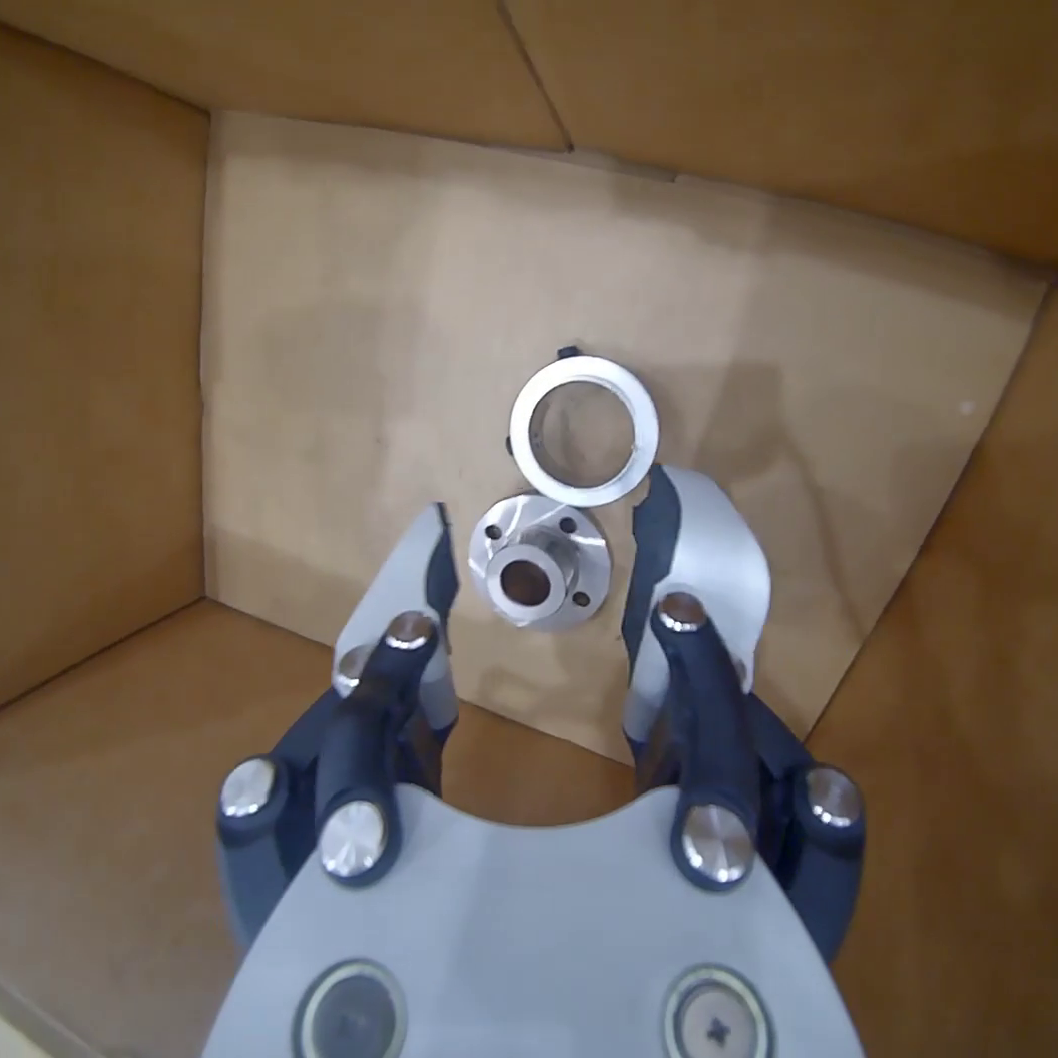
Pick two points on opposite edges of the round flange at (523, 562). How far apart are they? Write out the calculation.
Actual size ~ 5.6 cm
Opposite edges: (469, 562), (610, 562)
Apparent size = 610 - 469 = 141 px
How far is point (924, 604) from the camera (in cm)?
14.4
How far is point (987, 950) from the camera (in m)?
0.084
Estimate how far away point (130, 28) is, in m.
0.106
